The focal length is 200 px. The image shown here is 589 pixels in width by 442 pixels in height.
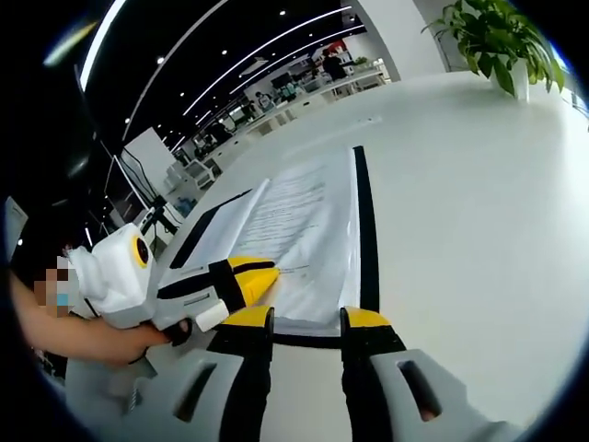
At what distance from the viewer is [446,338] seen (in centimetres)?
8.4

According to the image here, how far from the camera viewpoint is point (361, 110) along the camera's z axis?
51.5cm

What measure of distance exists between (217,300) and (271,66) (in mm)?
6811

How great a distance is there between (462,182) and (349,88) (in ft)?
14.210

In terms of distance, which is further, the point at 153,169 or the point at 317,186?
the point at 153,169

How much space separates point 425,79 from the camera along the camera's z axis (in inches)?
21.60

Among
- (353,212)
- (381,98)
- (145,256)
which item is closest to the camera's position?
(145,256)

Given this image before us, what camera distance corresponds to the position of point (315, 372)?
114mm

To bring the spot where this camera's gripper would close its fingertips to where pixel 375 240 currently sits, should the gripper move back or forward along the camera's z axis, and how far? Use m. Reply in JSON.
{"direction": "forward", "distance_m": 0.047}

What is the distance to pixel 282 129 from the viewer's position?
2.988 ft

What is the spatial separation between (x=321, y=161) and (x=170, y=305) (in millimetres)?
317

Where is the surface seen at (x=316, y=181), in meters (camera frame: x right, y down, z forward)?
(0.022, -0.067, 0.294)

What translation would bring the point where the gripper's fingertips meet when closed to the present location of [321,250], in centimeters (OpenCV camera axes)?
(1.4, -3.7, 5.8)

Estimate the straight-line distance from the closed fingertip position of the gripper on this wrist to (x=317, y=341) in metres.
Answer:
0.031

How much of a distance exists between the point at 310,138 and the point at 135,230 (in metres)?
0.509

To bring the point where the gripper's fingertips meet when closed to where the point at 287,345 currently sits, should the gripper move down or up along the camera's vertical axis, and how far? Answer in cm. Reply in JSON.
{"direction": "down", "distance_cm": 3.9}

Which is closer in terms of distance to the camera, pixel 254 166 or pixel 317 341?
pixel 317 341

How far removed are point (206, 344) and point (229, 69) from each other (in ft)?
19.551

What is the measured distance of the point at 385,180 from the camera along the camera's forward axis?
227mm

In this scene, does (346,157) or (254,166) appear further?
(254,166)

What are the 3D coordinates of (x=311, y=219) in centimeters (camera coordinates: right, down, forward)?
(1.1, -0.7, 23.0)

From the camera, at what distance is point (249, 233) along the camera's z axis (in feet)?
0.921

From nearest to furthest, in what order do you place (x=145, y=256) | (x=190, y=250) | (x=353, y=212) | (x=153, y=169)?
(x=145, y=256), (x=353, y=212), (x=190, y=250), (x=153, y=169)

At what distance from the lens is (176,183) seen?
3257 mm

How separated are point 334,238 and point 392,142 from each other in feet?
0.729

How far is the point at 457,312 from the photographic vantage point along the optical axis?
3.56 inches

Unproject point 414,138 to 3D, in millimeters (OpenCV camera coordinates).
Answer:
(186, -144, 260)
